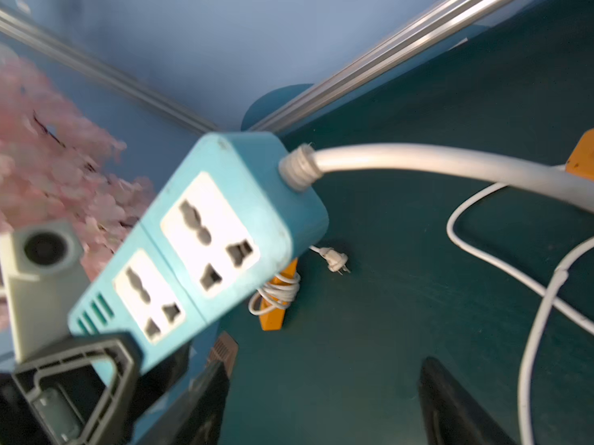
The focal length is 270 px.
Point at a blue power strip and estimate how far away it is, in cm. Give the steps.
Location: (224, 228)
Edge pixels: (150, 206), (233, 306)
Apparent size = √((233 − 150)² + (306 − 206)²) = 130 px
Physical size ≈ 4.9 cm
Distance = focal length × physical size / apparent size = 270 × 4.9 / 130 = 10.2 cm
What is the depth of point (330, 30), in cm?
44.8
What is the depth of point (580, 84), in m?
0.284
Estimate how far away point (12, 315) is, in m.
0.144
